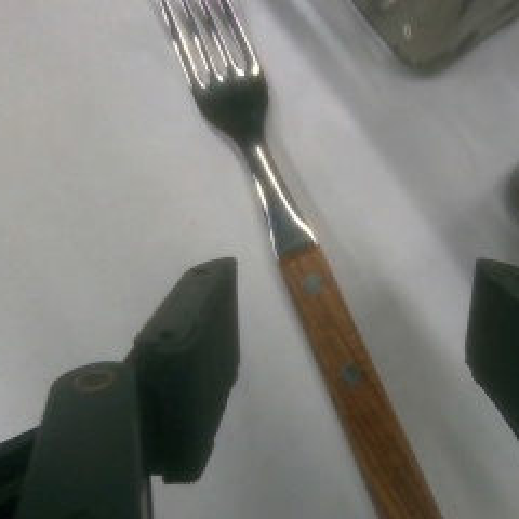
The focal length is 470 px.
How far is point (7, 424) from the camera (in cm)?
14.7
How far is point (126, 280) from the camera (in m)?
0.149
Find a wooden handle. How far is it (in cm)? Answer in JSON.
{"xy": [386, 459], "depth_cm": 13.6}
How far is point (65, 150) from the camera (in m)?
0.155
